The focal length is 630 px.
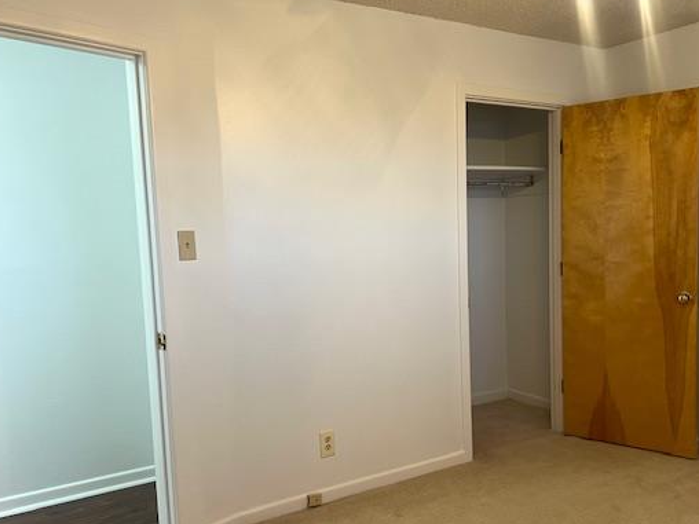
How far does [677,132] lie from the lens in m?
3.19

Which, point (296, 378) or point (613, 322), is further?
point (613, 322)

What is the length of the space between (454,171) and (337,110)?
72 cm

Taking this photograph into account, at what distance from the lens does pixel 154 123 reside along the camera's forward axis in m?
2.42

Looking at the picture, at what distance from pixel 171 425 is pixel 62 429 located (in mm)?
1049

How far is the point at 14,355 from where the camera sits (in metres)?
3.09

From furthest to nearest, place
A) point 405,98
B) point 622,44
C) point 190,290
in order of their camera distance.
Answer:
point 622,44 → point 405,98 → point 190,290

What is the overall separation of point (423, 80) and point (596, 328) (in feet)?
5.55

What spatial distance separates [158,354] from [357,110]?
138cm

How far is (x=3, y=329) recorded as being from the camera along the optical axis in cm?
306

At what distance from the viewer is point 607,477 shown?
305 cm

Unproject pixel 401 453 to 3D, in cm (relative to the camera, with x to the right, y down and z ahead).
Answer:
(26, 97, 315)

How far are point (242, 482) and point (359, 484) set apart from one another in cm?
61

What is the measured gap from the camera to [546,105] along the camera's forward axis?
3563 mm

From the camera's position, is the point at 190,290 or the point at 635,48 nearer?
the point at 190,290

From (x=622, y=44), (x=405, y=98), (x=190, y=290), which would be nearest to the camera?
(x=190, y=290)

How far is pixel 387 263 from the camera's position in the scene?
10.0ft

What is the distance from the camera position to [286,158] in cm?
276

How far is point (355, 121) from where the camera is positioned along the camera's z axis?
2.93 meters

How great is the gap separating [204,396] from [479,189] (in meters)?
2.62

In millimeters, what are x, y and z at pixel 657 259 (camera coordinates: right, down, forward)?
(1628, -15, 3286)

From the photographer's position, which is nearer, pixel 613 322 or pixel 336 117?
pixel 336 117

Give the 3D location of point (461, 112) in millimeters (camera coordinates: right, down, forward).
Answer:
(574, -765, 3244)
